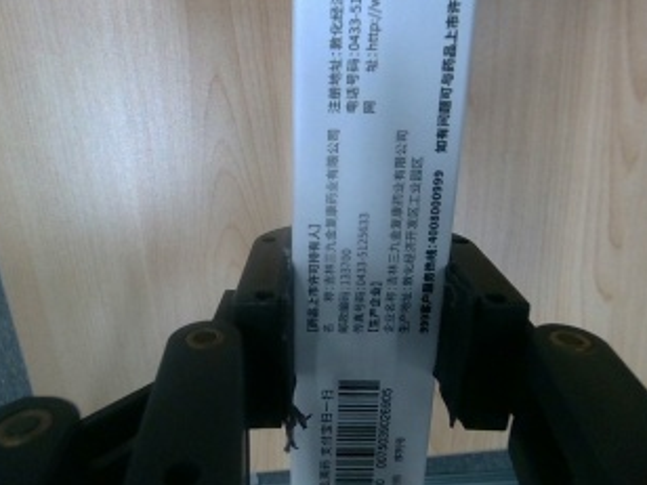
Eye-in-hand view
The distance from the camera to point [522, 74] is 9 inches.
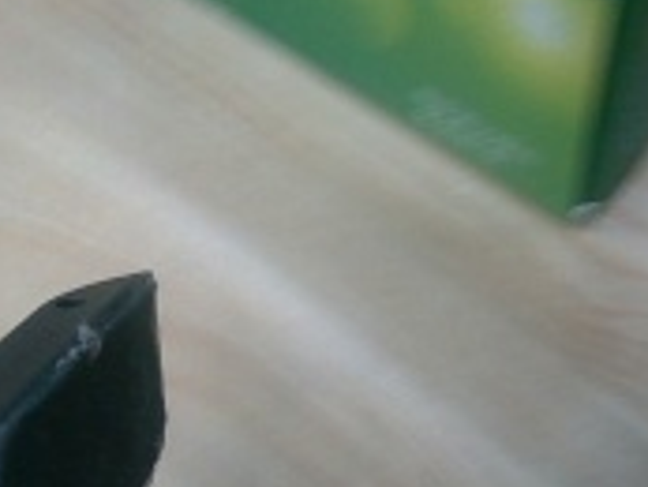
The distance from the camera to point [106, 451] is 3 inches.
